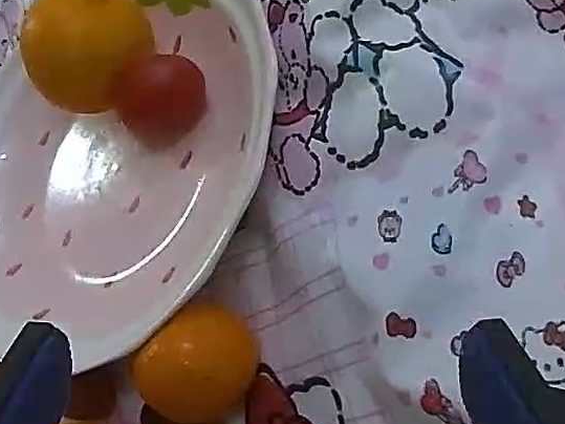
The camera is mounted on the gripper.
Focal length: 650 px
Q1. Is the small red tomato at (159, 92) too wide to fit in a gripper that opens to 69 millimeters?
A1. No

Q2. Could you work out how the small red tomato at (159, 92) must move to reach the orange at (83, 30), in terms of the camera's left/right, up/down and forward/back? (in mm) Roughly is fine.
A2. Left 35 millimeters, then up 28 millimeters, then forward 4 millimeters

Q3. Please state whether the orange at (83, 30) is down or up from the pink plate at (83, 229) in the image frame.
A3. Up

Q4. Would the pink plate at (83, 229) need to be nudged right or left to be horizontally centred in the image?
A4. Right

